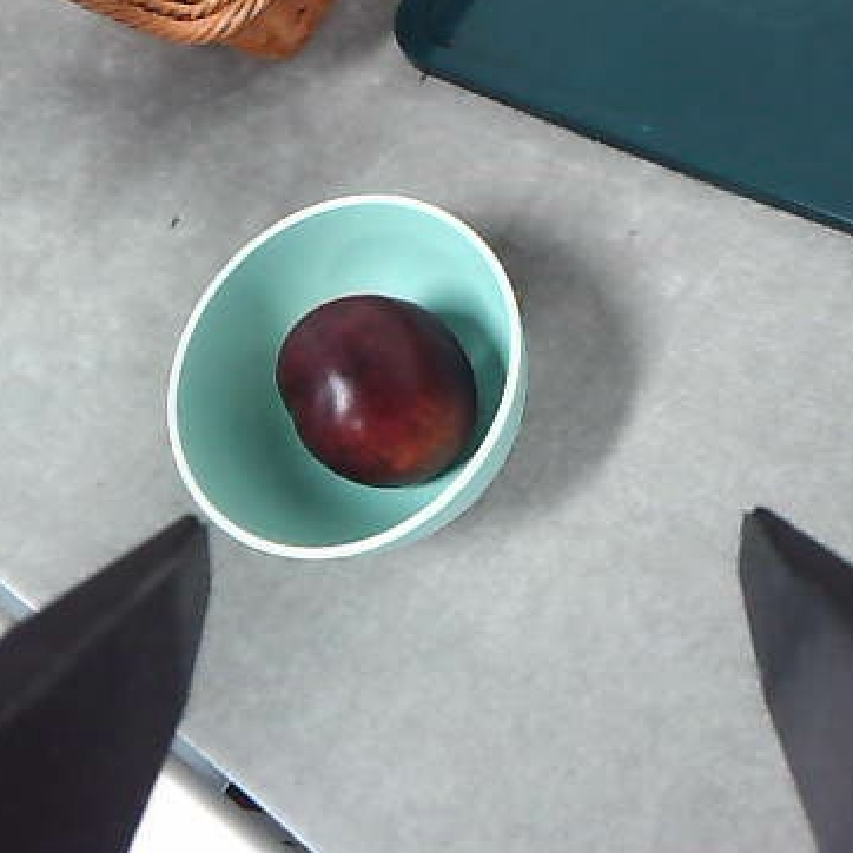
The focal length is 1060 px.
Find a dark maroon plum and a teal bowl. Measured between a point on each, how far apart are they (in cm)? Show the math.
Dark maroon plum: at (373, 375), depth: about 32.3 cm
Teal bowl: at (253, 477), depth: about 34.6 cm
Offset in the image plane: about 5.4 cm
Depth offset = 34.6 - 32.3 = 2.3 cm
Total distance = sqrt(offset in the image plane^2 + depth offset^2) = sqrt(5.4^2 + 2.3^2) = 5.9 cm
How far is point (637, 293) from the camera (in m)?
0.368
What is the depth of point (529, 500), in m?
0.351
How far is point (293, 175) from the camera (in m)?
0.439
